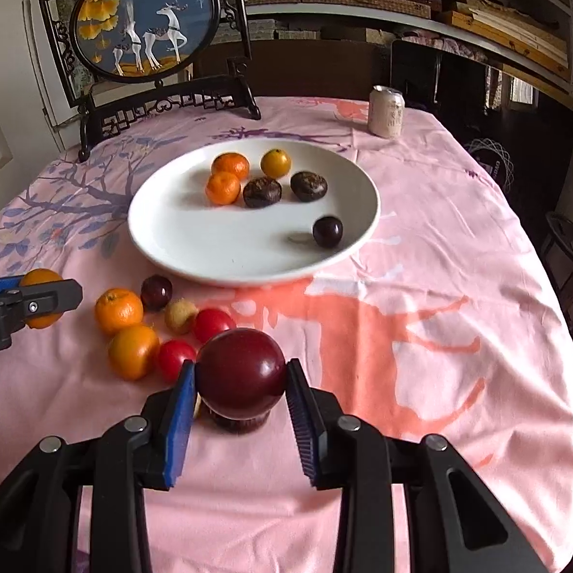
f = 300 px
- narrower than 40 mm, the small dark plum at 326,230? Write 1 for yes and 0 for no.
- 1
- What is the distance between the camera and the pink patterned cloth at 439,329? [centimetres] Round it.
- 20 cm.
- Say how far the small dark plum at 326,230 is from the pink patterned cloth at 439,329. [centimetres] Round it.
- 12 cm.
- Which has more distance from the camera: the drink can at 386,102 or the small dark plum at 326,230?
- The drink can.
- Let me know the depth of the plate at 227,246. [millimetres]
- 273 mm.
